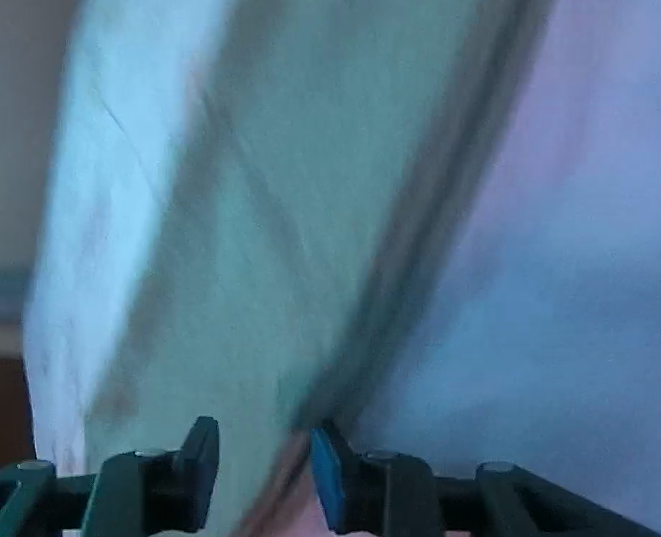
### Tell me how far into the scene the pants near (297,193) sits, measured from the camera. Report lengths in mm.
212

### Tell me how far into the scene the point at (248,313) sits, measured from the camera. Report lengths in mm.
235

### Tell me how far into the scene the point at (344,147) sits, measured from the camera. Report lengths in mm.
189

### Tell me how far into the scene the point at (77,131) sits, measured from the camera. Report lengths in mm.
848

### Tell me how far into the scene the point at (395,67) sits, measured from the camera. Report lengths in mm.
170

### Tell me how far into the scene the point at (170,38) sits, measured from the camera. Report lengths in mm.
402

